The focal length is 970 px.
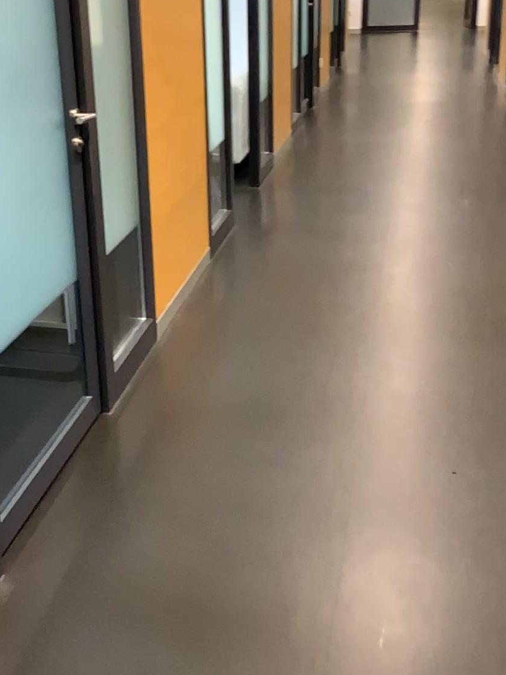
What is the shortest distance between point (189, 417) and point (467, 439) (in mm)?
898

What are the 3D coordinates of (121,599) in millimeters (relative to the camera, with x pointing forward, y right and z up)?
(2358, -319, -632)

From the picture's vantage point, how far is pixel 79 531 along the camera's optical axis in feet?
8.63

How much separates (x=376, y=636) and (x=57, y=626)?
73 cm

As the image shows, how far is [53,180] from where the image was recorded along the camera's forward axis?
2.77m

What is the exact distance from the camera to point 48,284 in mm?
2790

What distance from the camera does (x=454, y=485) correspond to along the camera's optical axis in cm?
282

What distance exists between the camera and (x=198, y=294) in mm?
4321

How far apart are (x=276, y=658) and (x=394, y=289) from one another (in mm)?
2446

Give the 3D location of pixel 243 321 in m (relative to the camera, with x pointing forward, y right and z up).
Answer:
(4.03, -0.04, 0.07)

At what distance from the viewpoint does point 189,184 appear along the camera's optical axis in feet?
13.7

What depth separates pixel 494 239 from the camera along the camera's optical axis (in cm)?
498

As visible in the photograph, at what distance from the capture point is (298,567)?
8.11 ft

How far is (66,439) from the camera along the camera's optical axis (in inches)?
119

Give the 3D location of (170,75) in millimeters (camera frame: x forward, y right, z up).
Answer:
(3878, -332, 1066)
